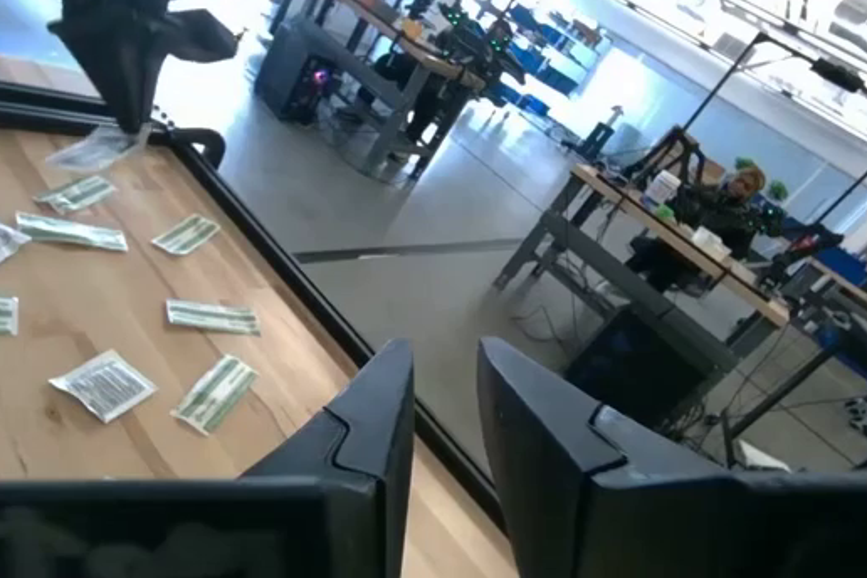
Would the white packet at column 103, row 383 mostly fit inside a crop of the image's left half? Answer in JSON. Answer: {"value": "yes"}
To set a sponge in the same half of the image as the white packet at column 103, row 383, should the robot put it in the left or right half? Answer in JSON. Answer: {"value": "left"}
